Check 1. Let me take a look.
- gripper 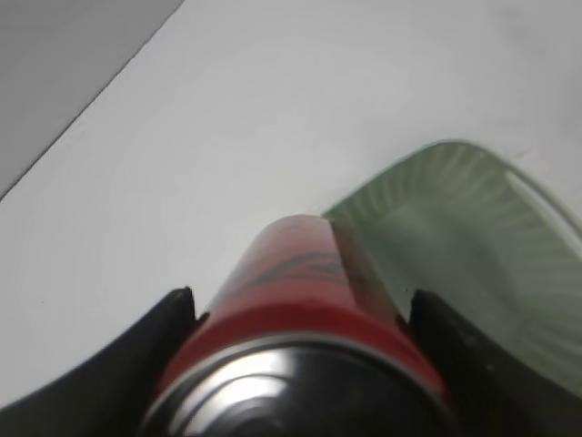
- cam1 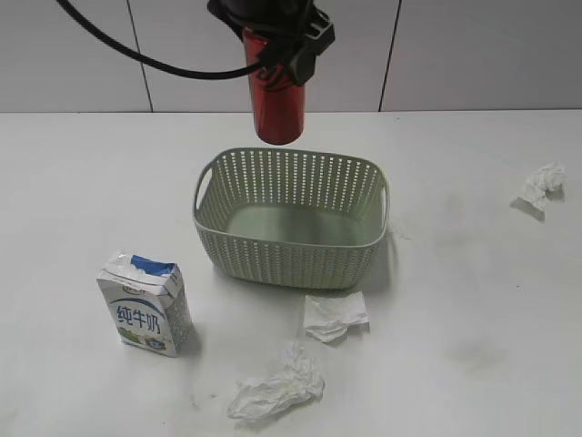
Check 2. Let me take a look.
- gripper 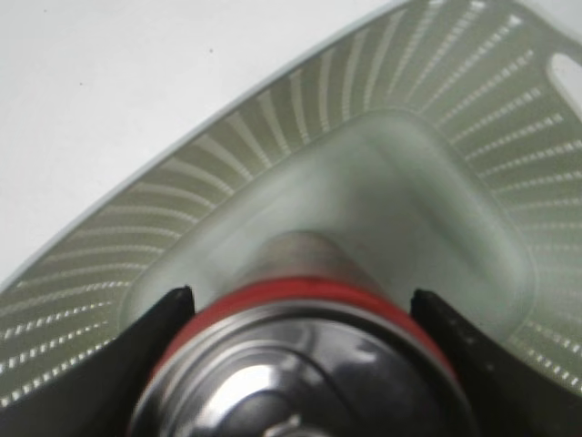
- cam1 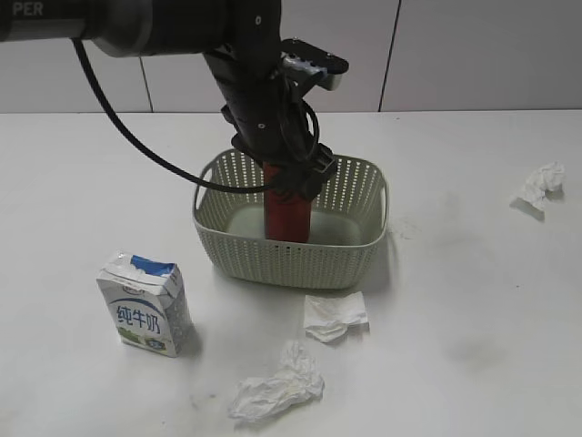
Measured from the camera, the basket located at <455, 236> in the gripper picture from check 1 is 0.314 m away.
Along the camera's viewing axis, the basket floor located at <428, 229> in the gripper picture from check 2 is 0.193 m out.
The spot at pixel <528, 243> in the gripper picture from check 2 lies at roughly 0.193 m from the camera.
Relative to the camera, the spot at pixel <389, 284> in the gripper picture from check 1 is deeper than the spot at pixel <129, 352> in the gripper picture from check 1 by 0.228 m.
